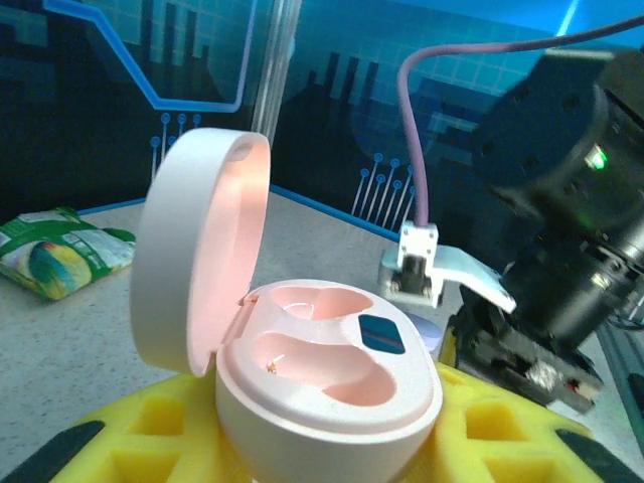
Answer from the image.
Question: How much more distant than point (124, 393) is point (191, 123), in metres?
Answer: 0.416 m farther.

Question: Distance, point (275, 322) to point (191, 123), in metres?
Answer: Close to 0.716 m.

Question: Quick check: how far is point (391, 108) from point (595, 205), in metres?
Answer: Somewhere around 0.642 m.

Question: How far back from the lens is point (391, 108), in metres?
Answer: It's about 0.762 m away.

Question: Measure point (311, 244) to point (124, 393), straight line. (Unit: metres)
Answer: I'd say 0.387 m.

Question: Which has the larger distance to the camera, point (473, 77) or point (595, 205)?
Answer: Point (473, 77) is more distant.

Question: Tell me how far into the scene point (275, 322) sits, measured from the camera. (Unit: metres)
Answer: The camera is 0.075 m from point (275, 322).

